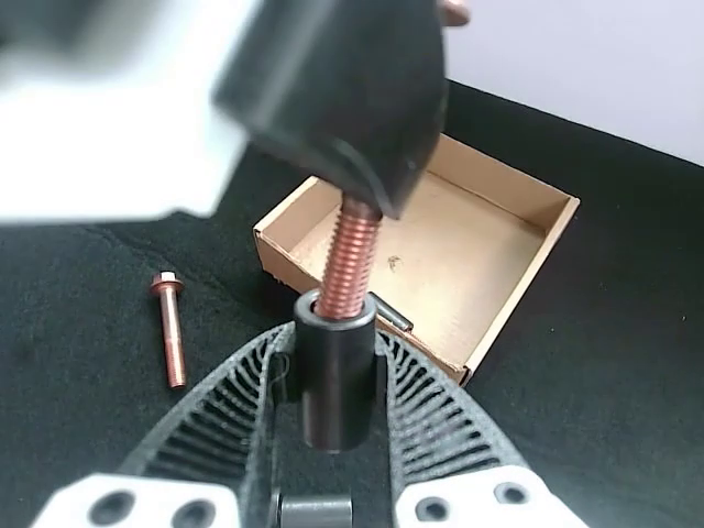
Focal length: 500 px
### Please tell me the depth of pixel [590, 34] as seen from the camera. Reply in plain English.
Pixel [590, 34] is at a depth of 38.6cm.

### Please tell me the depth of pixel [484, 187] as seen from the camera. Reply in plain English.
Pixel [484, 187] is at a depth of 37.1cm.

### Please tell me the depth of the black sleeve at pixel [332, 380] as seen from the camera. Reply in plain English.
The black sleeve at pixel [332, 380] is at a depth of 11.8cm.

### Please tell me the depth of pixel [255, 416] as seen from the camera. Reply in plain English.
Pixel [255, 416] is at a depth of 9.7cm.

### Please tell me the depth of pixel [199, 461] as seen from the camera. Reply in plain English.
Pixel [199, 461] is at a depth of 8.6cm.

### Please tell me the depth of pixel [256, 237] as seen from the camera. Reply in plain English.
Pixel [256, 237] is at a depth of 31.2cm.

